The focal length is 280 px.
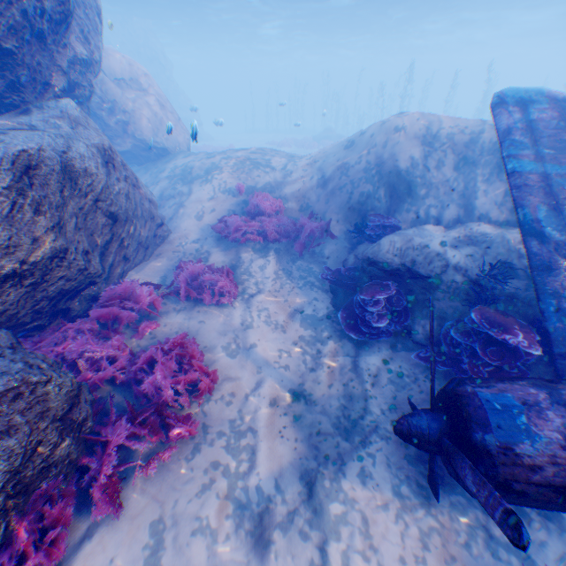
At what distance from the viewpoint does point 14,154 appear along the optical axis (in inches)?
141

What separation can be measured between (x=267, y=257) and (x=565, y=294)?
621cm

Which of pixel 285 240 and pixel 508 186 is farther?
pixel 285 240

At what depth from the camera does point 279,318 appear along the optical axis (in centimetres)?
654

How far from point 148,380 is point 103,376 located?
2.48 feet

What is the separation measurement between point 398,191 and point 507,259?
3540 mm

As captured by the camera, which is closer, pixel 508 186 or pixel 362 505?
pixel 362 505

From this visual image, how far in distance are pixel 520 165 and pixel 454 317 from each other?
10.1ft

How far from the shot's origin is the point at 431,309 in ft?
12.5

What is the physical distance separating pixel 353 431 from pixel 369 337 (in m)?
1.94

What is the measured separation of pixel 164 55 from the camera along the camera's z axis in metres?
35.3

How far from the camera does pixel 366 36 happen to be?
1656 inches

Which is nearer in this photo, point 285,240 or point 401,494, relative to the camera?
point 401,494

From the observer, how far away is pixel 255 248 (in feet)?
27.6

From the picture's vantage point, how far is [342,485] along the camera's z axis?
12.3 feet

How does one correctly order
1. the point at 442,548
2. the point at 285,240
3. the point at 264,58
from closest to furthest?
1. the point at 442,548
2. the point at 285,240
3. the point at 264,58

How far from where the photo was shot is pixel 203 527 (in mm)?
3262

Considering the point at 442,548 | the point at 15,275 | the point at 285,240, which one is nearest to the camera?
the point at 442,548

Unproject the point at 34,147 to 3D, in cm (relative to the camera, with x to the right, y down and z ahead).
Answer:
(-337, -185, 385)

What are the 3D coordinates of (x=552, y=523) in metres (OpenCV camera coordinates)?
(3.33, 2.98, 3.50)

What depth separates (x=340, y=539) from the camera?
3295 mm

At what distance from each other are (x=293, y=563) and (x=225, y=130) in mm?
65388

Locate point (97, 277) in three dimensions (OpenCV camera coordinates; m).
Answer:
(-3.52, -0.11, 5.38)
